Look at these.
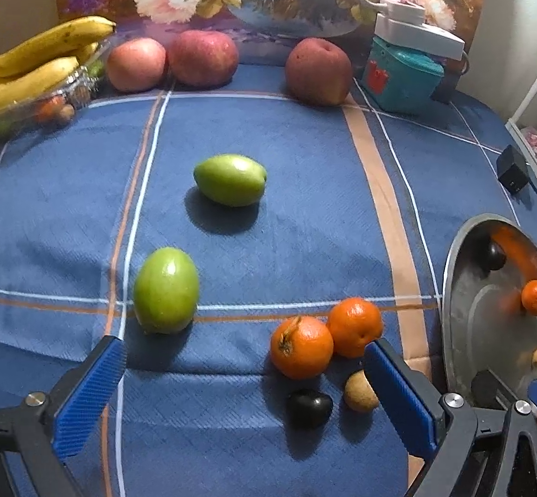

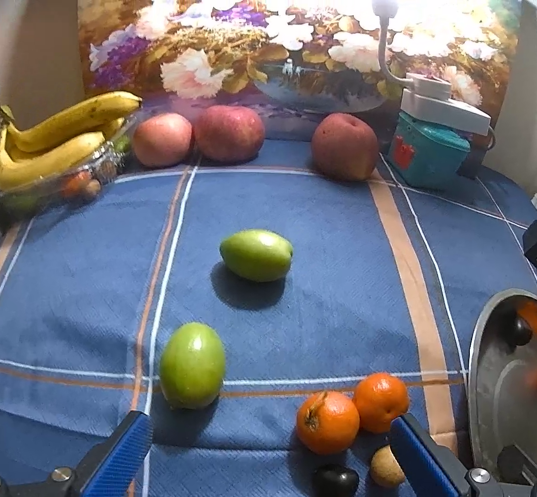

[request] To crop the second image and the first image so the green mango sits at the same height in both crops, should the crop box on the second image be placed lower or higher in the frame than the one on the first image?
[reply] Lower.
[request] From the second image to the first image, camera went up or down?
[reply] Down.
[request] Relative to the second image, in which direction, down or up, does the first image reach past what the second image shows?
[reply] Down.
